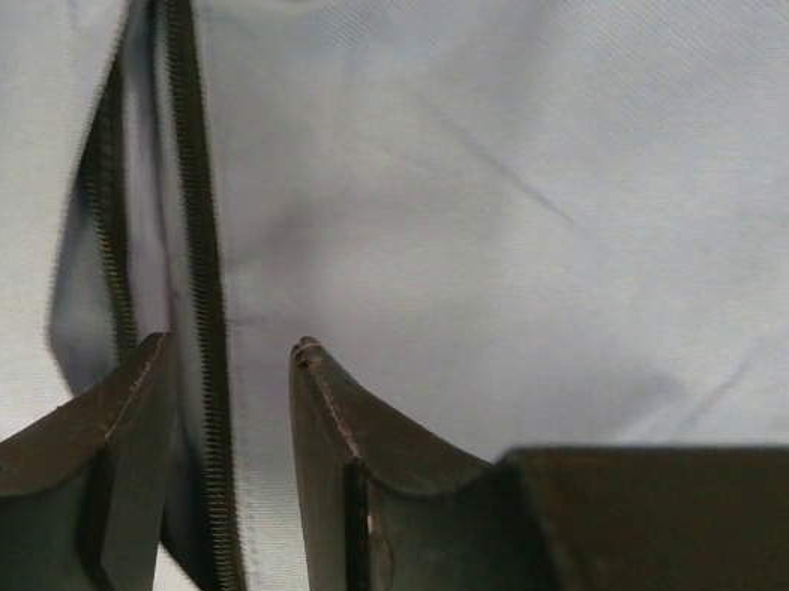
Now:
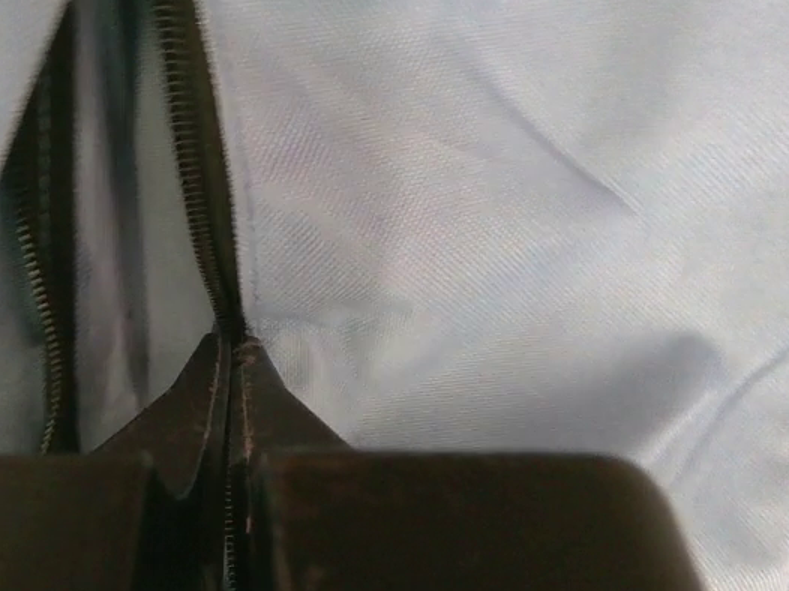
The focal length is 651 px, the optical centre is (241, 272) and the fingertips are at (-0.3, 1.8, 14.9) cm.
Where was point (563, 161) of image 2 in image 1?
[511, 179]
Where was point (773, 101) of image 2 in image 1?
[698, 134]
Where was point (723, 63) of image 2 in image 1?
[651, 101]
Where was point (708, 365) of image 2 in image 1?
[666, 381]
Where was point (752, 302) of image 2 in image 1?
[705, 320]
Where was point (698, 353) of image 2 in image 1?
[656, 367]
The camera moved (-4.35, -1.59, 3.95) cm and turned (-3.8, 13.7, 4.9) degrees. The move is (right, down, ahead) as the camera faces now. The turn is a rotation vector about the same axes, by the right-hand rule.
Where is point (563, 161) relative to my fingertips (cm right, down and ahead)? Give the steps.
Same point in image 1: (511, 179)
Lens distortion: small
With the camera's turn undone = (511, 179) rotated by (3.8, -13.7, -4.9) degrees = (334, 127)
Disparity in x = 334 - 563 = -229 px
Pixels from centre = 334 - 241 = 93 px
Depth = (focal length * move right - pixels from centre * move ahead) / disparity = (651 * (-4.35) - 93 * 3.95) / (-229) = (-2831.85 - 367.35) / (-229) = -3199.2 / (-229) = 14.0 cm
Right of the camera = (x - centre x) * depth / focal length = (563 - 241) * 14.0 / 651 = 6.9 cm
Down from the camera = (y - centre y) * depth / focal length = (161 - 272) * 14.0 / 651 = -2.4 cm
From the fingertips = (right, down, depth) - fingertips = (6.9, -2.4, 14.0) - (-0.3, 1.8, 14.9) = (7.2, -4.2, -0.9) cm
Would closing now pinch that exact spot? no
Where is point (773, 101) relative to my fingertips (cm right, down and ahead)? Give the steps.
Same point in image 1: (698, 134)
Lens distortion: small
With the camera's turn undone = (698, 134) rotated by (3.8, -13.7, -4.9) degrees = (488, 79)
Disparity in x = 488 - 773 = -285 px
Pixels from centre = 488 - 241 = 247 px
Depth = (focal length * move right - pixels from centre * move ahead) / disparity = (651 * (-4.35) - 247 * 3.95) / (-285) = (-2831.85 - 975.65) / (-285) = -3807.5 / (-285) = 13.4 cm
Right of the camera ≈ 11.1 cm
Down from the camera ≈ -3.6 cm
From the fingertips = (right, down, depth) - fingertips = (11.1, -3.6, 13.4) - (-0.3, 1.8, 14.9) = (11.4, -5.4, -1.5) cm
Would closing now pinch that exact spot? no
